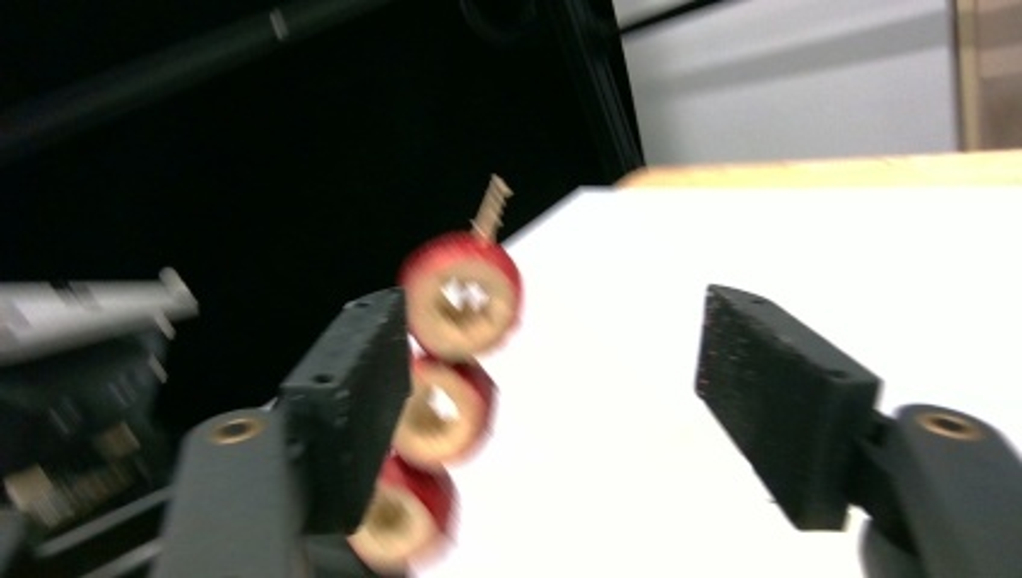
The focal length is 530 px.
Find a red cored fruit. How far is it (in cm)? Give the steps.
Pixel: (442, 432)
Opposite edges: (432, 469), (459, 364)
Apparent size = sqrt((459 - 432)**2 + (469 - 364)**2) = 108 px
True size ~ 2.7 cm
Distance from the camera = focal length * true size / apparent size = 530 * 2.7 / 108 = 13.2 cm
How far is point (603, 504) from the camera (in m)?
0.242
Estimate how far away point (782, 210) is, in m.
0.404
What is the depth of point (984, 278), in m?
0.261
